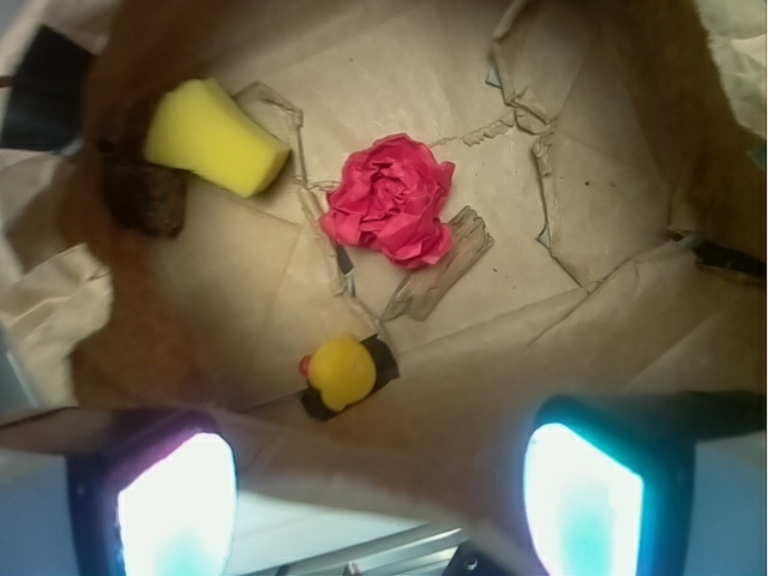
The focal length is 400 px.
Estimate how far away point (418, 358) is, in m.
0.204
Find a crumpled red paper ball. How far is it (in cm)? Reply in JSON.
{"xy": [394, 199], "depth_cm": 16.2}
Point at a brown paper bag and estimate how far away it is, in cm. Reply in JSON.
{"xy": [575, 179], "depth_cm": 18.7}
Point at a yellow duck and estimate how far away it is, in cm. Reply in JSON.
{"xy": [343, 371], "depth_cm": 19.2}
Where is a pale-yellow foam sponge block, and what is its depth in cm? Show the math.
Pixel: (215, 137)
Endpoints: (204, 179), (234, 101)
Size in pixels = √((234 − 204)² + (179 − 101)²) = 84 px
True size ≈ 3.8 cm
Depth = focal length × true size / size in pixels = 400 × 3.8 / 84 = 18.1 cm
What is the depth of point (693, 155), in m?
0.167
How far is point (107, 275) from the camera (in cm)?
12.0
